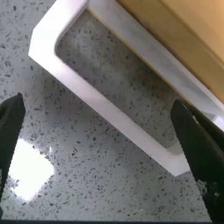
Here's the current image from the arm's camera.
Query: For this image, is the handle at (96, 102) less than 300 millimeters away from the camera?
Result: yes
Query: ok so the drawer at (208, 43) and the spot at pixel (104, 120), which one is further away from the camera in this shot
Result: the spot at pixel (104, 120)
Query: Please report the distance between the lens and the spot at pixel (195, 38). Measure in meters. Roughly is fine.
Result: 0.11 meters
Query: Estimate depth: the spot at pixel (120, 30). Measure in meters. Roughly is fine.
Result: 0.14 meters
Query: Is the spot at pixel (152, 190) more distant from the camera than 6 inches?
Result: yes
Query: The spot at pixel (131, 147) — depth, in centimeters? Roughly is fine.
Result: 19 centimeters
